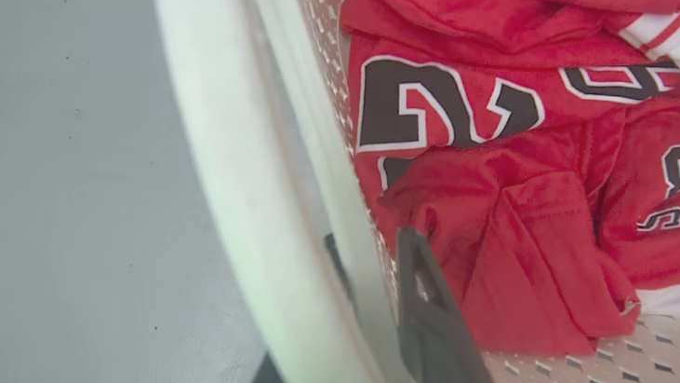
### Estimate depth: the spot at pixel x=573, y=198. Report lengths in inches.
7.8

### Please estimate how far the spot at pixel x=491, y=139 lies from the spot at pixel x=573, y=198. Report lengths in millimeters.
46

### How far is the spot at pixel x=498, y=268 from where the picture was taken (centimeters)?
20.6

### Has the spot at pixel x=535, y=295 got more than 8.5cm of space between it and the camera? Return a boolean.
True

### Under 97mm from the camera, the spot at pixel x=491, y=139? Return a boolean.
False

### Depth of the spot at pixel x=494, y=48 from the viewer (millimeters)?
202

